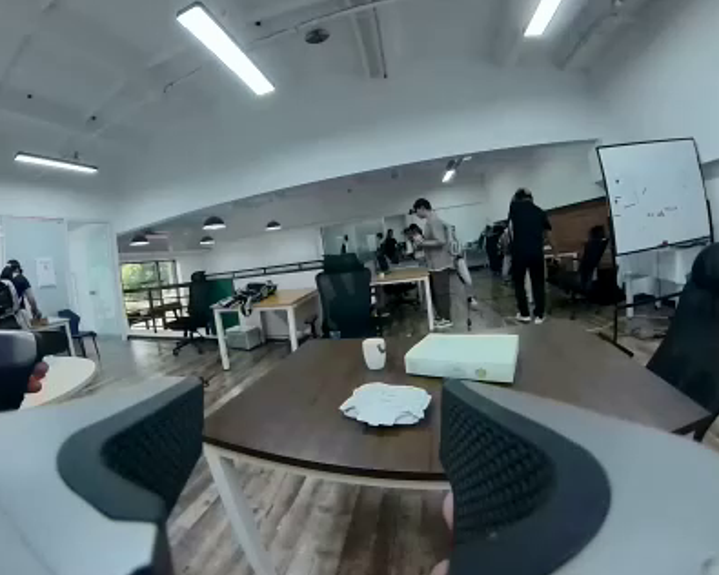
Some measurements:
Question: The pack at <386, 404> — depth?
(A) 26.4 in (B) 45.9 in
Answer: (A)

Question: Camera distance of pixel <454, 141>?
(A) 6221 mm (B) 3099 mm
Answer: (B)

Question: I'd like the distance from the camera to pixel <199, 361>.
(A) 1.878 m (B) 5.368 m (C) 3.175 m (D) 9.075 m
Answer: (C)

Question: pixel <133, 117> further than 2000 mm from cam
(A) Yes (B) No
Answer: (A)

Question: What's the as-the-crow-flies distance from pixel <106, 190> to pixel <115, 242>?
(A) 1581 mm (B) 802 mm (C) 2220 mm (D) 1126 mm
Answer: (D)

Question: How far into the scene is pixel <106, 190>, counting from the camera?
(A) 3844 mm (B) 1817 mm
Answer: (A)

